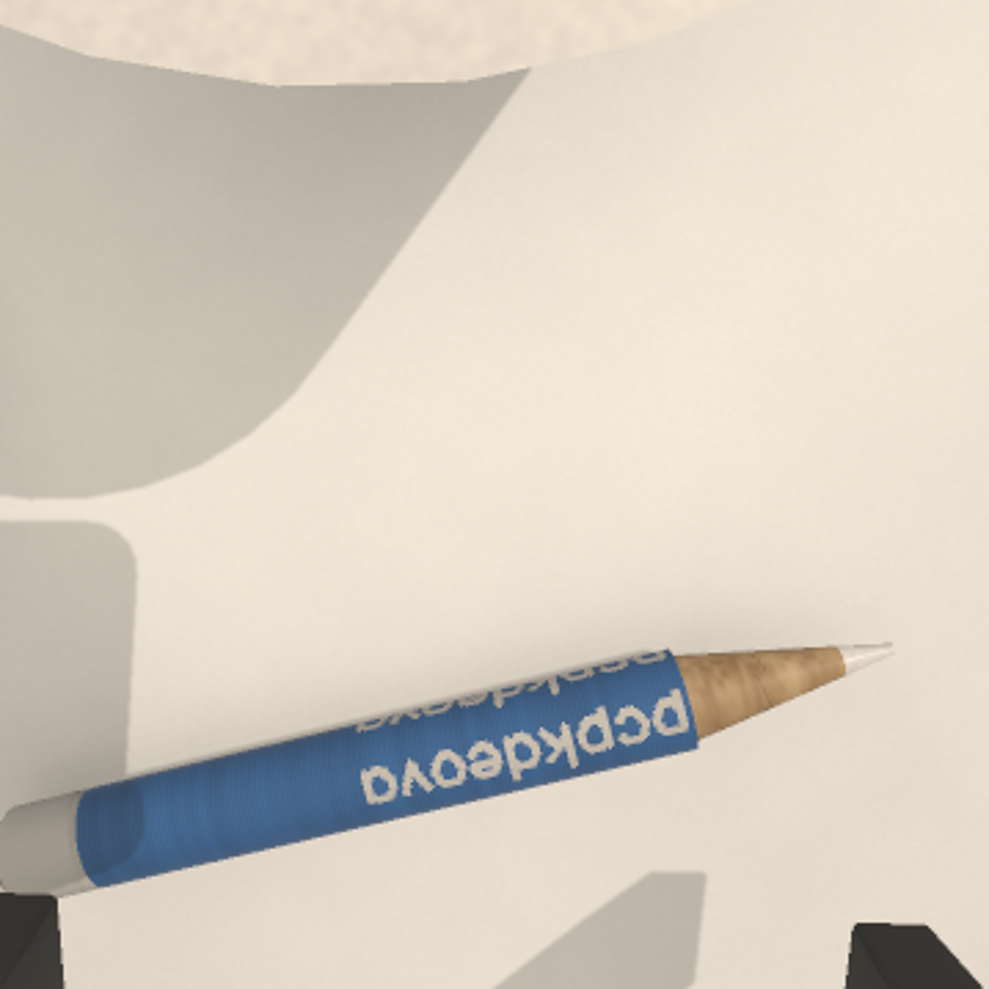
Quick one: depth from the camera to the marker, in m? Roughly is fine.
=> The marker lies at roughly 0.12 metres from the camera.
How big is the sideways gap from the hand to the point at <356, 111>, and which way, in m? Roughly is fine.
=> The TCP must translate sideways to align with the point at <356, 111>, by 0.01 metres left.
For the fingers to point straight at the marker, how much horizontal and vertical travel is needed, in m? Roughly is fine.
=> The end effector points straight at the marker after shifting 0.01 metres left and 0.02 metres up.
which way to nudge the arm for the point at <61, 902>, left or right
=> To center on the point at <61, 902>, the arm must translate left.
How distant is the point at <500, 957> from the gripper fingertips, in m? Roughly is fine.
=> Distance from the fingertips to the point at <500, 957>: 0.03 metres.
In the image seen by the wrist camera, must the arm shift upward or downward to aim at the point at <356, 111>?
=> From the wrist cam's viewpoint, getting the tool on the point at <356, 111> means going up.
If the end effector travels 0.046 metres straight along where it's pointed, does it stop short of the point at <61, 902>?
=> No
